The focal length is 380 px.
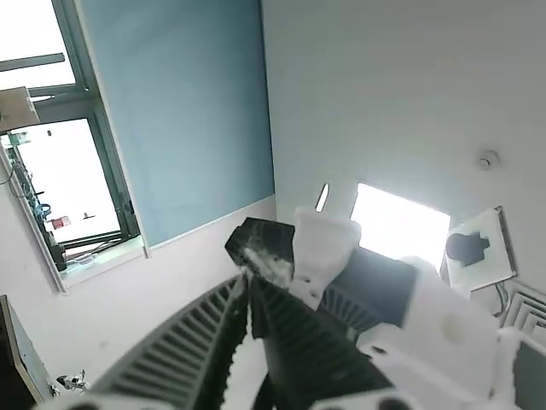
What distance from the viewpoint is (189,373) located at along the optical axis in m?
0.083

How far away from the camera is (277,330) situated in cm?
10.2

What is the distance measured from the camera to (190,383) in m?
0.081

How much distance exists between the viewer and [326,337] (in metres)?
0.098

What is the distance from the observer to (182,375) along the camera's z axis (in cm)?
8.3

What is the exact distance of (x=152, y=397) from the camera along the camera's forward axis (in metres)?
0.079
